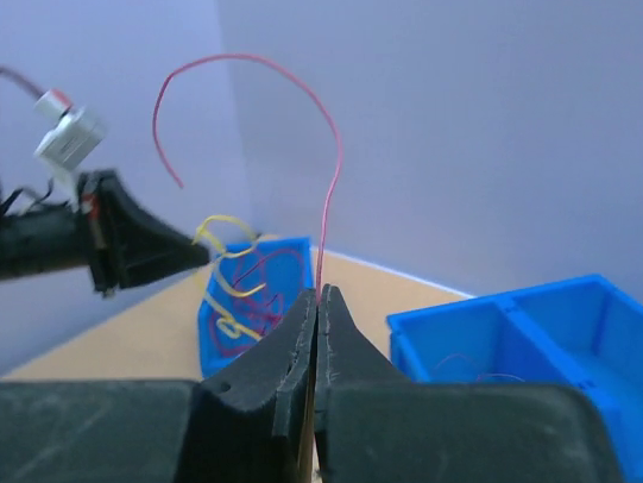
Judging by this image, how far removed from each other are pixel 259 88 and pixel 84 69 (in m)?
0.302

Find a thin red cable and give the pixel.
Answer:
(339,148)

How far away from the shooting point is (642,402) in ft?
1.785

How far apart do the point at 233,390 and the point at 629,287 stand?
69.7 cm

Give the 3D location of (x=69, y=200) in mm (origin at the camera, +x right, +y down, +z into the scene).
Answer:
(-208, -34, 392)

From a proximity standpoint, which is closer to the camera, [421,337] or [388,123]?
[421,337]

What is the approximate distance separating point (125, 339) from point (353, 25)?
23.99 inches

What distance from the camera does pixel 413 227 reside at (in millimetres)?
815

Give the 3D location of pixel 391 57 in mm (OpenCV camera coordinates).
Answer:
(106, -277, 702)

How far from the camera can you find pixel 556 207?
0.640m

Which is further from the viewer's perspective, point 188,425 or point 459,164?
point 459,164

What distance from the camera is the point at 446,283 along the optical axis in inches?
32.24

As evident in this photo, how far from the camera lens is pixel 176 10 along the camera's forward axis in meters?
0.837

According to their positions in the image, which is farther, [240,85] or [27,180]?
[240,85]

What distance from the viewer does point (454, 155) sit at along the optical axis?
2.318 ft

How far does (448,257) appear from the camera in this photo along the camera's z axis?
793 millimetres

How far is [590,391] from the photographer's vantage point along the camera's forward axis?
0.435 m

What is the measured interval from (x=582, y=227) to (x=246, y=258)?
19.98 inches
